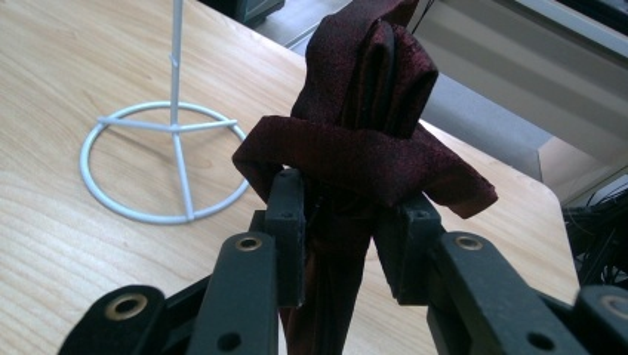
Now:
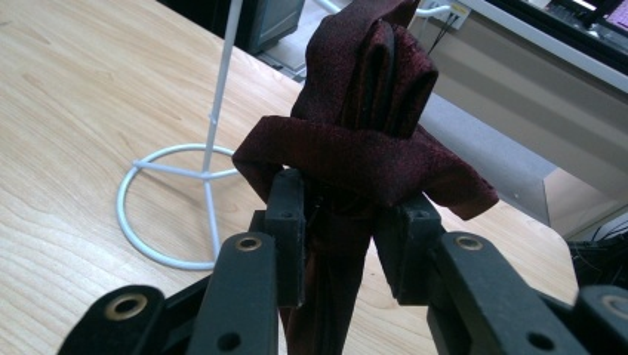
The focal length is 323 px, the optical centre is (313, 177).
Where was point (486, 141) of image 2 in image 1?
[480, 113]
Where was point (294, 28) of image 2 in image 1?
[280, 4]
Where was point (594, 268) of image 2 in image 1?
[587, 232]
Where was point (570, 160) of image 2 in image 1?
[565, 127]
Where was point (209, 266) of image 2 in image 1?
[181, 220]
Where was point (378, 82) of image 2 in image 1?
on the gripper
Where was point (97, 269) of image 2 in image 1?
[58, 225]
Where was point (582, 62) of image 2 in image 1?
[576, 24]
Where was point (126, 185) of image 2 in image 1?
[90, 142]
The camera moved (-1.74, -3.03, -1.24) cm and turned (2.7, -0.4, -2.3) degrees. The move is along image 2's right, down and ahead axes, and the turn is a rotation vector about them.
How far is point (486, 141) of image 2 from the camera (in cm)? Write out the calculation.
Same point in image 1: (480, 113)
Lens distortion: small
With the camera's turn undone = (480, 113) rotated by (-2.7, 0.4, 2.3) degrees = (484, 135)
Parallax in y = 135 - 141 = -6 px, too small to triangulate
Depth ≈ 203.3 cm
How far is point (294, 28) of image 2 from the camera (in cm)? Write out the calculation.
Same point in image 1: (280, 4)
Lens distortion: small
With the camera's turn undone = (280, 4) rotated by (-2.7, 0.4, 2.3) degrees = (290, 22)
Parallax in y = 22 - 28 = -6 px, too small to triangulate
Depth ≈ 204.6 cm
